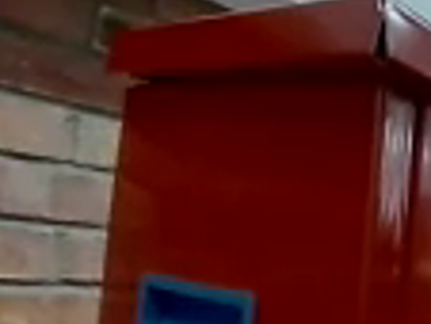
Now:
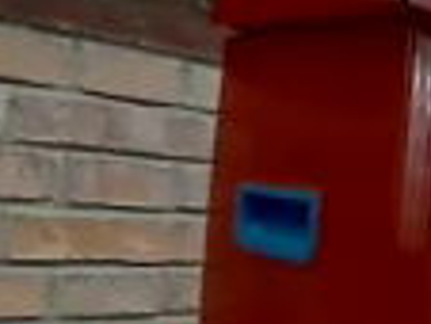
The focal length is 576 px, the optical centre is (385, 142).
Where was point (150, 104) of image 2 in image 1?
[31, 159]
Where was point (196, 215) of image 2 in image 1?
[85, 288]
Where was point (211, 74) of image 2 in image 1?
[106, 127]
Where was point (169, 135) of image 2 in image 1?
[53, 195]
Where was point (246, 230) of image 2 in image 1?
out of view
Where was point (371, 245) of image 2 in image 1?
out of view
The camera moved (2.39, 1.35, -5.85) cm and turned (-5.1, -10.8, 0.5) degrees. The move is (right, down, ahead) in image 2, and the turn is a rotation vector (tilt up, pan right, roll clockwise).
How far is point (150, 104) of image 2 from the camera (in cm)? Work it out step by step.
Match in image 1: (31, 159)
Lens distortion: too large to triangulate
Depth by eye: about 59.9 cm
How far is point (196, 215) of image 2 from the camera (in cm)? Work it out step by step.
Match in image 1: (85, 288)
Lens distortion: too large to triangulate
Depth by eye: about 63.8 cm
